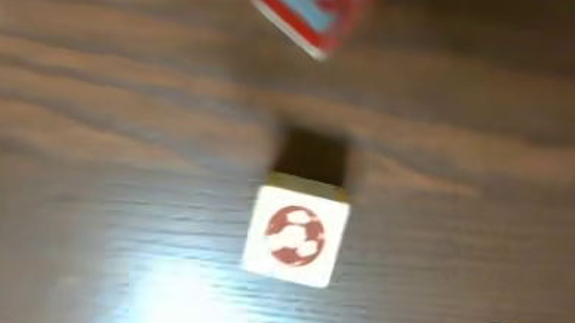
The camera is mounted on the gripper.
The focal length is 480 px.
Question: Are the camera and the surface at (415, 169) separated by more than 27 cm? Reply YES or NO.
Answer: NO

Question: camera to the surface at (140, 51) distance pls
Use cm. Reply in plain English.
Answer: The depth of the surface at (140, 51) is 18.1 cm.

Question: Depth of the surface at (83, 31) from the viewer (cm)? Reply in plain English.
Answer: The z-distance from the camera to the surface at (83, 31) is 18.1 cm.

Question: Find the depth of the surface at (522, 108). Use cm. Reply in plain English.
Answer: The depth of the surface at (522, 108) is 18.3 cm.

Question: So how far away from us is the surface at (199, 260) in this picture (cm)? Reply in plain English.
Answer: In this image, the depth of the surface at (199, 260) is roughly 19.3 cm.

Question: Camera-to-surface at (77, 65) range (cm)? Reply in plain English.
Answer: The surface at (77, 65) appears at a camera distance of 18.3 cm.

Question: The surface at (366, 39) is how far from the camera (cm)? Reply in plain English.
Answer: The z-distance from the camera to the surface at (366, 39) is 18.0 cm.

